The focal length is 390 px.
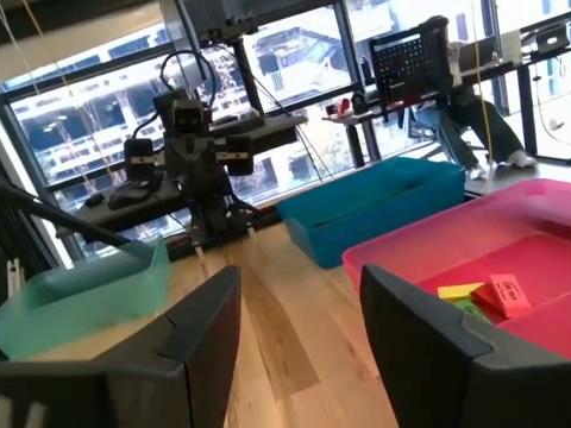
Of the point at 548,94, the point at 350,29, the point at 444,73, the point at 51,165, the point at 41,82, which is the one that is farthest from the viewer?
the point at 548,94

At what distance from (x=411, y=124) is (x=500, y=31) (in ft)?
3.377

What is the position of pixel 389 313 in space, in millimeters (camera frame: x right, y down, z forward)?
(23, 22, 87)

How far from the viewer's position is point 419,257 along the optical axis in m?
0.446

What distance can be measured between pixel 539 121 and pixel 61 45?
4.075 metres

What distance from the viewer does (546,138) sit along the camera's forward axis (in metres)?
3.496

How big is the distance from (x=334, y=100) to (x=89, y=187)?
91.85 inches

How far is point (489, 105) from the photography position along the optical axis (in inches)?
121.47

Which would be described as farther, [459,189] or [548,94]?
[548,94]

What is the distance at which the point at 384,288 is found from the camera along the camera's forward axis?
90 mm

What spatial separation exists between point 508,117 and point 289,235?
133.47 inches

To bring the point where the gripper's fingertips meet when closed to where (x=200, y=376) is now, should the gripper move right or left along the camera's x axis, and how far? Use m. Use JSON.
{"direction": "left", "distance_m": 0.020}

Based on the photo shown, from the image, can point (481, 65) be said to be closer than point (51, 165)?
Yes

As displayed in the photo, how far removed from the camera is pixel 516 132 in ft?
11.001

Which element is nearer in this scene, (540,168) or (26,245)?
(26,245)

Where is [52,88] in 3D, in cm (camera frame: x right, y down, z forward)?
(-189.8, -102.4, 304.2)

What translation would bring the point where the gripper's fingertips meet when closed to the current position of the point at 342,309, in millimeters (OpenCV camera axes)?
(58, 90, 332)

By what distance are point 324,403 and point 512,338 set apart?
0.945 ft

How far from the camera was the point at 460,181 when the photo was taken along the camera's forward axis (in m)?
0.567

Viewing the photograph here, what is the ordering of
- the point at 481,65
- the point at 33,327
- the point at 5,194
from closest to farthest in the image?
1. the point at 33,327
2. the point at 5,194
3. the point at 481,65

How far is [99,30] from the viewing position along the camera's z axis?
3011mm

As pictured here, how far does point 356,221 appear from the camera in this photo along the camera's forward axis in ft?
1.738

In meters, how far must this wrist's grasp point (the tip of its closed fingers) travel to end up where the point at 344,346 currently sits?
0.298

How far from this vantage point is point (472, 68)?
8.554 feet

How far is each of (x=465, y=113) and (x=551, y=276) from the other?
3.119m

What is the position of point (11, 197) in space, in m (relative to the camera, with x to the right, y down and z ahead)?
(-0.478, -0.028, 0.646)

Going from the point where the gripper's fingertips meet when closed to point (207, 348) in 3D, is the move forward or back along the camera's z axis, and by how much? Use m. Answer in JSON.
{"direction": "back", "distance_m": 0.042}
